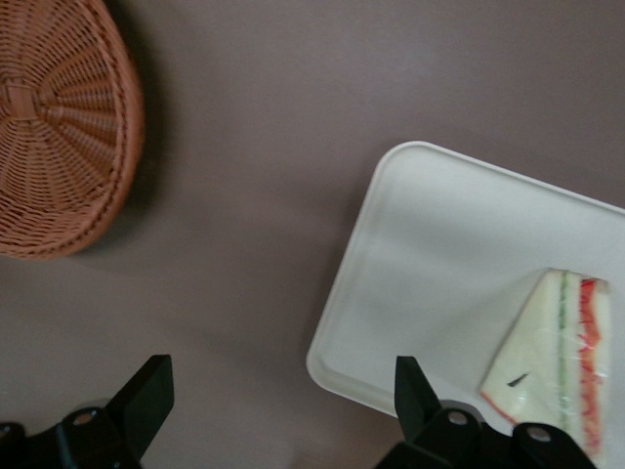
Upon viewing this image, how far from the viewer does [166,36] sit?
334mm

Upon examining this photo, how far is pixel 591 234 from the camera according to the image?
0.313 m

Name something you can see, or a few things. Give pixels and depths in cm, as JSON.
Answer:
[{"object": "basket", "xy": [59, 126], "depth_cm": 36.6}]

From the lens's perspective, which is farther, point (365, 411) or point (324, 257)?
point (365, 411)

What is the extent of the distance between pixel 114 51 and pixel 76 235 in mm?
168

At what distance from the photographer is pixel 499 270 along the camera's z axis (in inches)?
13.26

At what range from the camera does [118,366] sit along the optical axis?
0.462 metres

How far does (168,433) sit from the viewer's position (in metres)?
0.479

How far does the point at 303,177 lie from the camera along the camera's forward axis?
348mm

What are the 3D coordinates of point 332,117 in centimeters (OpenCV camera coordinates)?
(1.5, -10.6, 32.8)

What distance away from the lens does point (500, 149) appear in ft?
1.016

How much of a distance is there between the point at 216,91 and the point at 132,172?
0.103 metres

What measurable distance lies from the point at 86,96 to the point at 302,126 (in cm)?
20.5

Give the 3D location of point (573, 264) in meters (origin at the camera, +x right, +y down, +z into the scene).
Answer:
(0.222, 0.021, 0.323)

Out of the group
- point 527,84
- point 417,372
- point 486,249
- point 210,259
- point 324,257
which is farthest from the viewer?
point 210,259

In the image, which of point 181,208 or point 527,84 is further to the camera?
point 181,208

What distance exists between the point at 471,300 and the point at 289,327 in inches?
7.15

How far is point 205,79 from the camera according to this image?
339 mm
